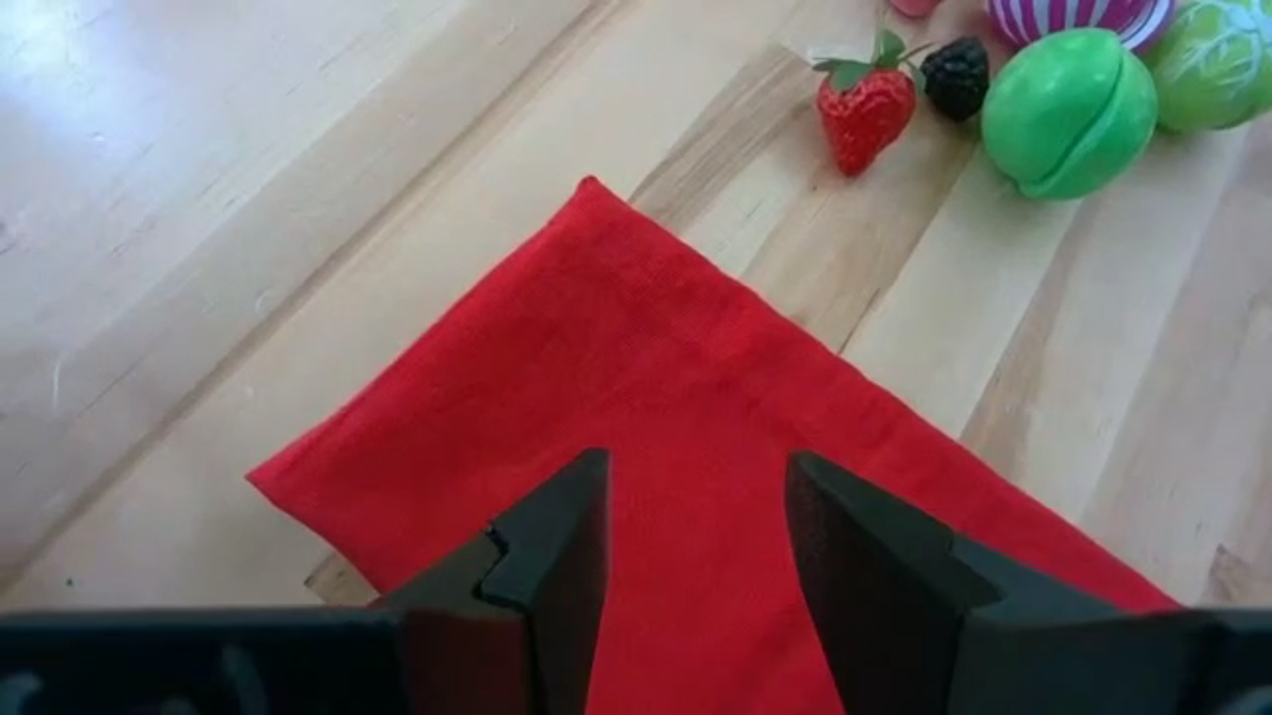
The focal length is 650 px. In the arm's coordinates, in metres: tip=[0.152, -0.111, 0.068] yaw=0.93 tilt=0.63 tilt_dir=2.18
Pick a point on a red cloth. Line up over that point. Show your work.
Red cloth: pixel (656, 437)
Where the gripper would land: (617, 495)
Offset right in the image ≈ 0.011 m
Offset up in the image ≈ 0.017 m
Image right, in the arm's axes = (cos(yaw), sin(yaw)) = (cos(0.93), sin(0.93)) = (0.598, 0.802)
Image up, in the arm's axes = (-sin(yaw), cos(yaw)) = (-0.802, 0.598)
Move = offset right * image right + offset up * image up = 0.011 * (0.598, 0.802) + 0.017 * (-0.802, 0.598) = (-0.007, 0.019) m
Goal = tip + move = (0.152, -0.111) + (-0.007, 0.019) = (0.145, -0.092) m
Length of the move = sqrt((-0.007)^2 + 0.019^2) = 0.02025 m
Lined up before moving (within 0.02 m)? 0.02025 >= 0.02, so no
